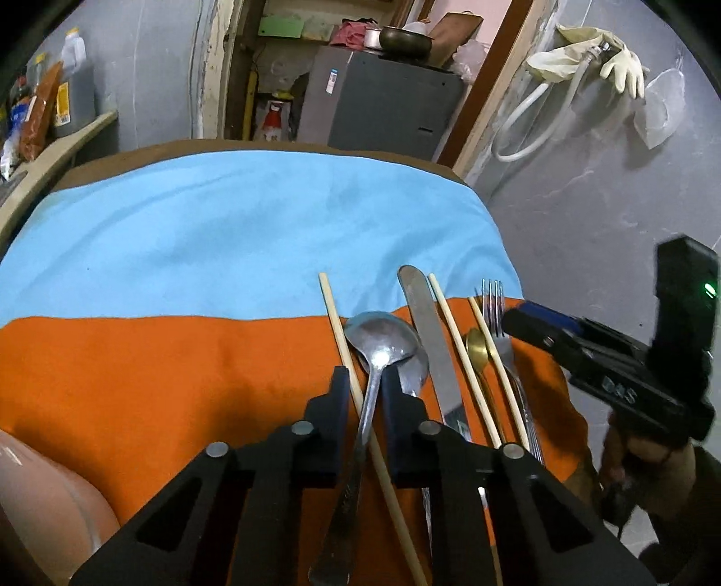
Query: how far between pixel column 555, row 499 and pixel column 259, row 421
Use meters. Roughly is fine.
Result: 0.11 m
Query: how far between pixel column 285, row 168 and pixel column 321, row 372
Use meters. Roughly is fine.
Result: 0.16 m
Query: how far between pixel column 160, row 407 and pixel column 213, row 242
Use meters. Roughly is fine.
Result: 0.10 m
